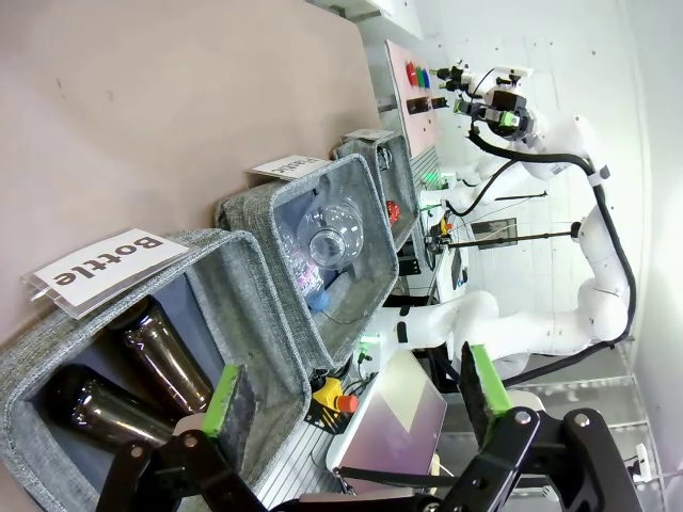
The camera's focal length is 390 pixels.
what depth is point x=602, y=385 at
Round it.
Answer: ~121 in
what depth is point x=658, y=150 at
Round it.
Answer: ~91 in
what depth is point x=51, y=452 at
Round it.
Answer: ~8 in
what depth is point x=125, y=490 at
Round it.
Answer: ~3 in
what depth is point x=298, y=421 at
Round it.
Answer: ~16 in
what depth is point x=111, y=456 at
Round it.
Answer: ~10 in
